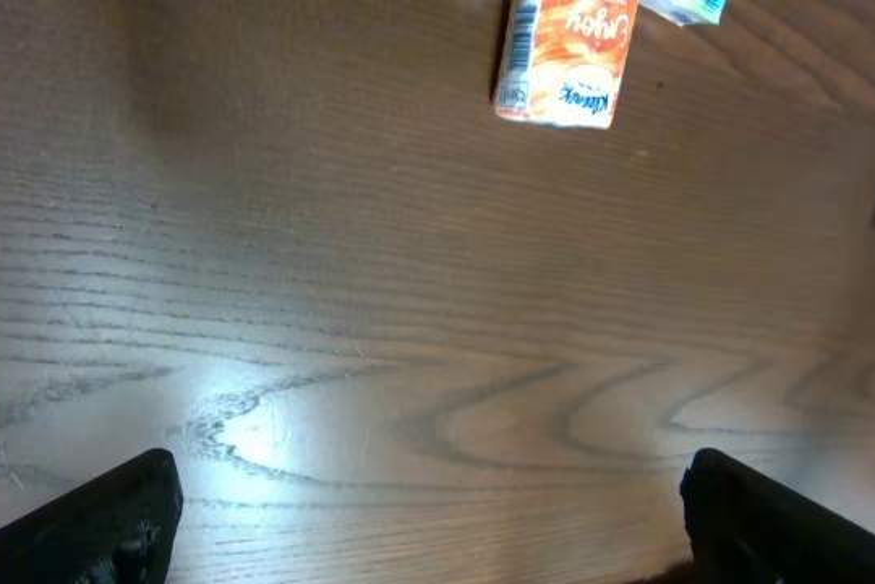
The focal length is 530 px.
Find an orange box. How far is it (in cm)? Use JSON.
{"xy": [569, 34], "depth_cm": 22.0}
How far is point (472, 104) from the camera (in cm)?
24.9
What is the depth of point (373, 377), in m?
0.275
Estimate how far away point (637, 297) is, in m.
0.335
